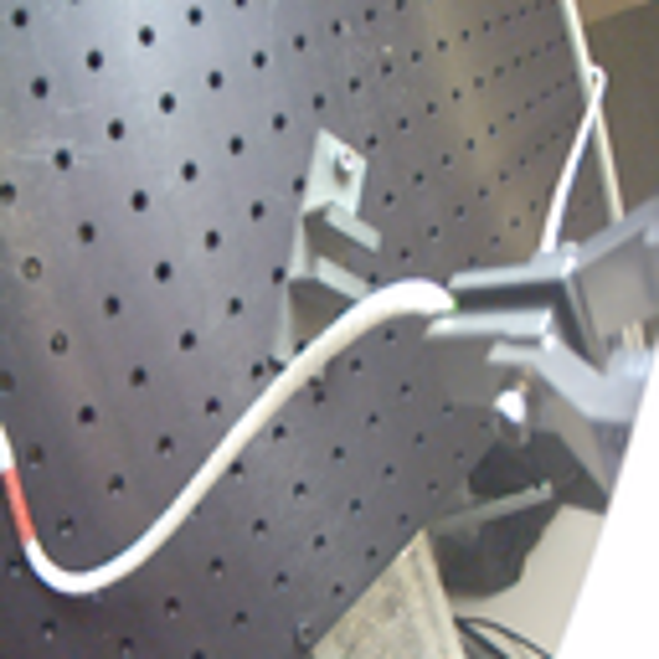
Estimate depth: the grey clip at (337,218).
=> approximately 23.7 cm
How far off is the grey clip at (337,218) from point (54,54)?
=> approximately 13.4 cm
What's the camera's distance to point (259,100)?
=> approximately 24.3 cm
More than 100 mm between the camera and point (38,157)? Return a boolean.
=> true
